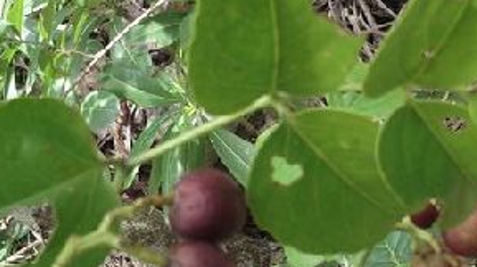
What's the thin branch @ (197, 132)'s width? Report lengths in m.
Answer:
0.002
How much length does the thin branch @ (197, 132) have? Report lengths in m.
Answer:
0.034
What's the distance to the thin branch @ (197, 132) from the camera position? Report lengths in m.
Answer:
0.311
